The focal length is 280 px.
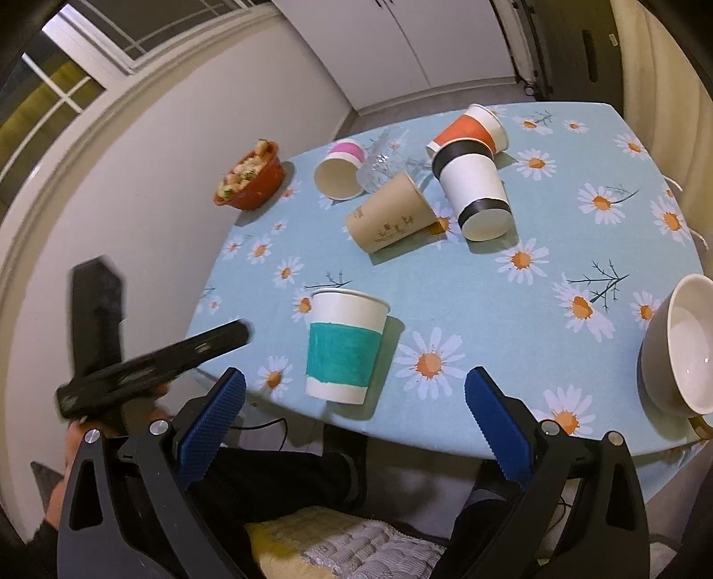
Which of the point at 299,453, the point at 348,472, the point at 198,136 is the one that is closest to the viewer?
the point at 299,453

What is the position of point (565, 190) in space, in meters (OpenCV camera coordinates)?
(0.239, -0.119, 0.222)

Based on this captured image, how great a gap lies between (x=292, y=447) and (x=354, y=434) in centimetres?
24.4

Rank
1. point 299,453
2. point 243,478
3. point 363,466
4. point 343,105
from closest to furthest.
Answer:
point 243,478 < point 299,453 < point 363,466 < point 343,105

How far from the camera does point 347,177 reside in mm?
362

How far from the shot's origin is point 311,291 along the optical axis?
346 millimetres

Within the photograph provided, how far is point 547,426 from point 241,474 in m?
0.454

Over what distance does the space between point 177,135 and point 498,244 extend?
924 millimetres

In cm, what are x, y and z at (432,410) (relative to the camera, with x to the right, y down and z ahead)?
(6.7, 9.7, 21.0)

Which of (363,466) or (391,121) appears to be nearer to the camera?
(363,466)

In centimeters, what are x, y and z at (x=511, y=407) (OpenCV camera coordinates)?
(5.4, 3.8, 7.6)

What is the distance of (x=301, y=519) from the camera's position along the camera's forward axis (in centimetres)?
36.9

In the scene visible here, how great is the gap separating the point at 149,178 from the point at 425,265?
793mm

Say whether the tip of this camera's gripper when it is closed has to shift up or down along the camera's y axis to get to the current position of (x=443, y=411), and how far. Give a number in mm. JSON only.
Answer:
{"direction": "down", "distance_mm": 60}

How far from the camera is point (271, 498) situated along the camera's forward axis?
0.361 m

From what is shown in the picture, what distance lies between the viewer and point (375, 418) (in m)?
0.232

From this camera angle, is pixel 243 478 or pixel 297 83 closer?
pixel 243 478

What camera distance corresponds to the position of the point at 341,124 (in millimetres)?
1373

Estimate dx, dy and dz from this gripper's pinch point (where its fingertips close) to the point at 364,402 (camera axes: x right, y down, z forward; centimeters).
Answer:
(0.9, 6.4, 11.5)

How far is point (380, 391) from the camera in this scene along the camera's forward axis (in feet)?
0.794

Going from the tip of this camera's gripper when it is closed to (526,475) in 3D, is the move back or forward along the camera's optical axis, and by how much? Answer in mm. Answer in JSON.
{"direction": "back", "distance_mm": 75}

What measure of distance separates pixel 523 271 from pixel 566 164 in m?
0.175

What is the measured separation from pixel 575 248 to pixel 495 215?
91 mm

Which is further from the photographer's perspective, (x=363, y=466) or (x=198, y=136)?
(x=198, y=136)

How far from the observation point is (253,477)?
364mm

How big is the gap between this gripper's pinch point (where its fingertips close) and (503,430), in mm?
75

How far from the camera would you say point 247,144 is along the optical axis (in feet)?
2.854
